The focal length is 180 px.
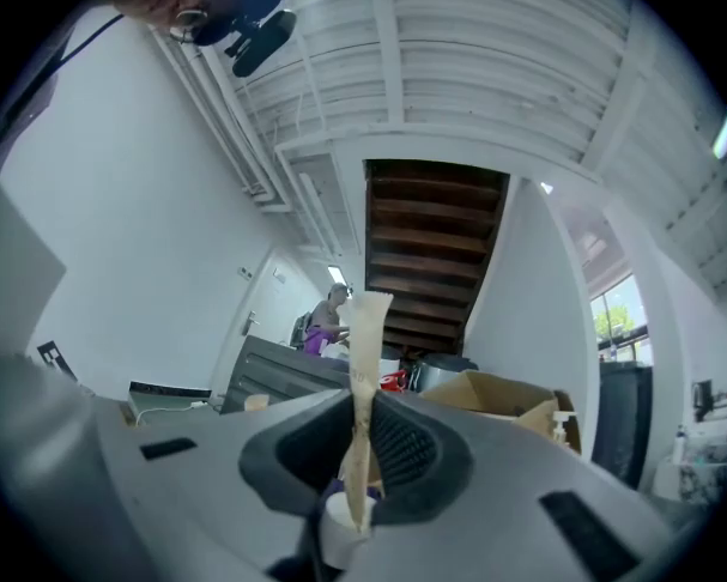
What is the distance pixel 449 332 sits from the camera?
2090mm

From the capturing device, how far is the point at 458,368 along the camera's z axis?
1.21 m

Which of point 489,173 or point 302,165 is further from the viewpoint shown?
point 302,165

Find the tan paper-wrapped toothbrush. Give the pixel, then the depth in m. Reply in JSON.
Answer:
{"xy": [365, 383], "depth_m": 0.095}

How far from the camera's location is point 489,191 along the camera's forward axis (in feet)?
4.19

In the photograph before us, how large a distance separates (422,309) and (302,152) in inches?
79.55

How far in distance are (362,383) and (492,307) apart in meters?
1.91

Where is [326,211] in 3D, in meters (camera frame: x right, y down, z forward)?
(-0.426, -0.920, 1.971)

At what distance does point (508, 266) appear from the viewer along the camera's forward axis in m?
1.34

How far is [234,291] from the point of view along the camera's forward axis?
178.0cm

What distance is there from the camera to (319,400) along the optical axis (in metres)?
0.09

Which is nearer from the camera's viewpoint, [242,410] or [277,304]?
[242,410]

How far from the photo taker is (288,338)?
110.54 inches

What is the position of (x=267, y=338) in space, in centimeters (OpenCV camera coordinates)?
(-137.8, 67.3, 236.8)

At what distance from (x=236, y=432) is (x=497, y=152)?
1735mm

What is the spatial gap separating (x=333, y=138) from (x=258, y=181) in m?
1.02

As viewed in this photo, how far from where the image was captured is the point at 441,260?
70.25 inches

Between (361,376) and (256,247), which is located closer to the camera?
(361,376)
